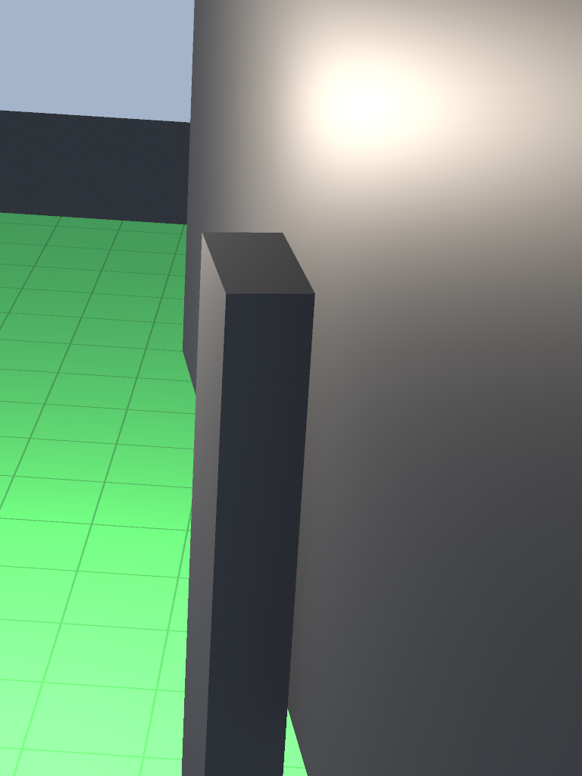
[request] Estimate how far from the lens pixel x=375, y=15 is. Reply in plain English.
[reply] In camera coordinates, pixel x=375, y=15 has a depth of 40 centimetres.
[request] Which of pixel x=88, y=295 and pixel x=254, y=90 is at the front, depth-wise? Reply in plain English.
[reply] From the camera's viewpoint, the closer of pixel x=88, y=295 and pixel x=254, y=90 is pixel x=254, y=90.
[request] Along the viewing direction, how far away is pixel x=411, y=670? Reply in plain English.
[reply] The distance between the lens and pixel x=411, y=670 is 37 centimetres.
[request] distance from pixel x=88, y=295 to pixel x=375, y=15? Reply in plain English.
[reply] The 3D distance between pixel x=88, y=295 and pixel x=375, y=15 comes to 89 centimetres.
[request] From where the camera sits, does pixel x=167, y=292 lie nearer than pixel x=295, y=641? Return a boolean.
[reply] False
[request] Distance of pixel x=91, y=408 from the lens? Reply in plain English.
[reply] The picture puts pixel x=91, y=408 at a depth of 107 centimetres.
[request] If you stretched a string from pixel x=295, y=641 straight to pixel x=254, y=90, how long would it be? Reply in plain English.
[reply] The estimated distance from pixel x=254, y=90 to pixel x=295, y=641 is 19 centimetres.
